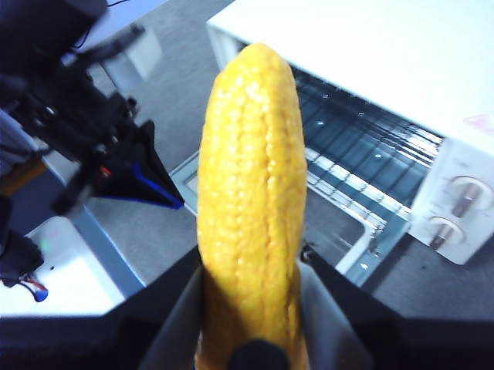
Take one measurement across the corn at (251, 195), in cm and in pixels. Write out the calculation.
True size ≈ 8.8 cm
Edge pixels: (251, 45), (251, 338)
Size in the image = 338 - 45 = 293 px
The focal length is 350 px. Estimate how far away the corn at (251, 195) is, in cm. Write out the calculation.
Depth = focal length × true size / size in the image = 350 × 8.8 / 293 = 10.5 cm
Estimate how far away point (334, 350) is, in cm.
8.5
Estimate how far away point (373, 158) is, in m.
0.472
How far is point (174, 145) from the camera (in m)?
0.581
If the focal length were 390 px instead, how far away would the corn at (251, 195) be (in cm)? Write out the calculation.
Depth = focal length × true size / size in the image = 390 × 8.8 / 293 = 11.7 cm
